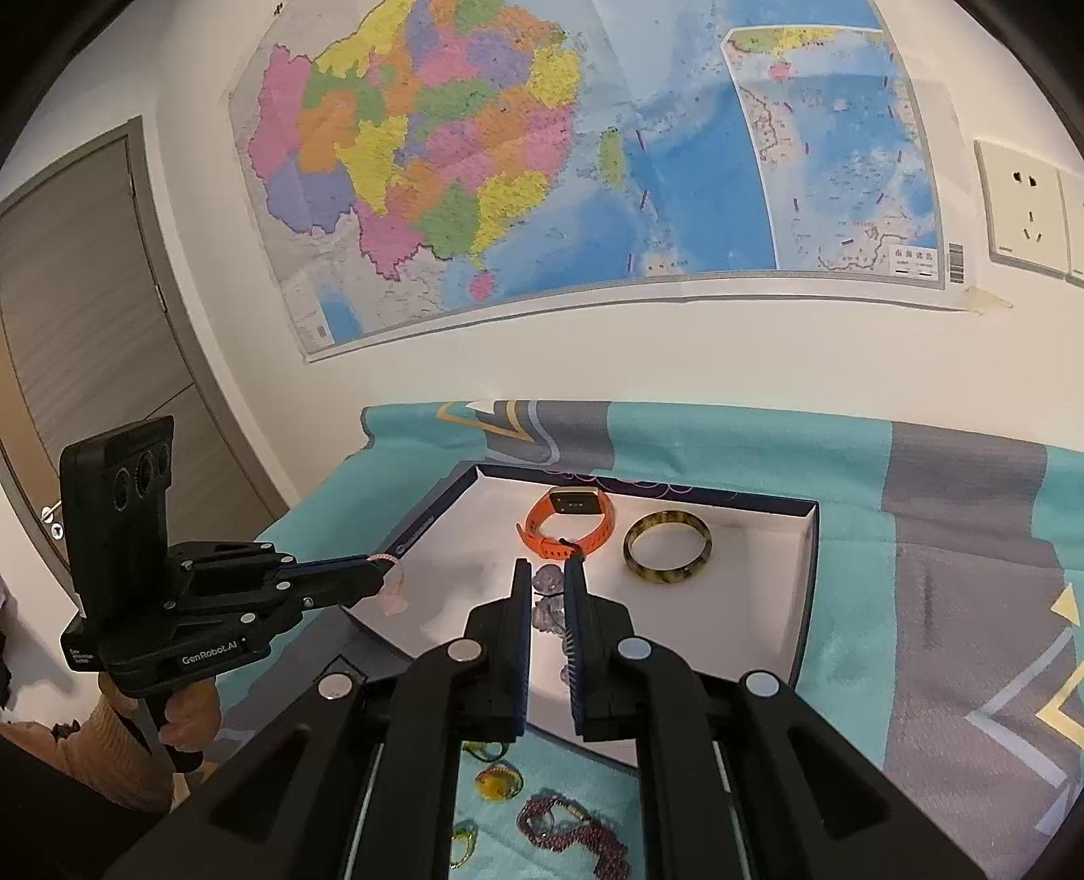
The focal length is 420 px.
Q: Estimate the orange-strapped watch's real width, not how big it looks in the image. In mm, please.
A: around 68 mm
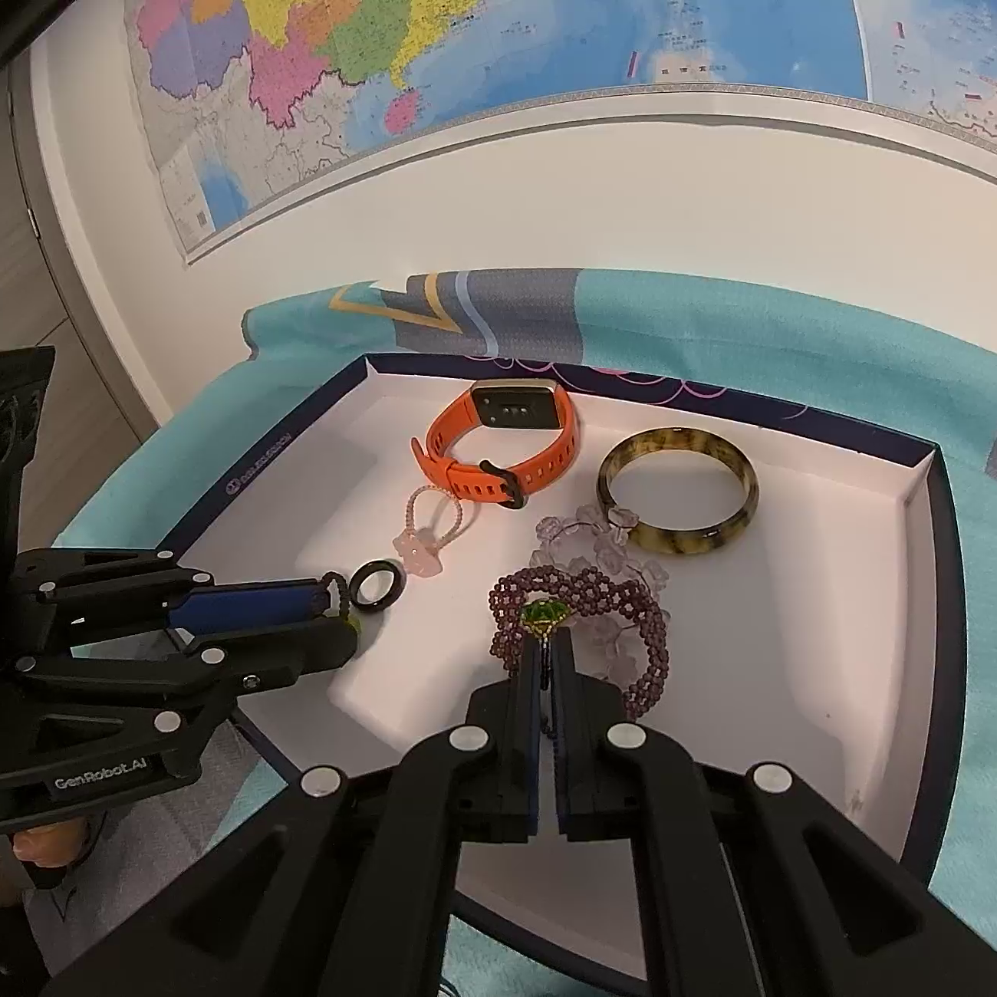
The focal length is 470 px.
Q: Estimate the orange watch's real width, not how big it looks in the image. In mm, please.
A: around 66 mm
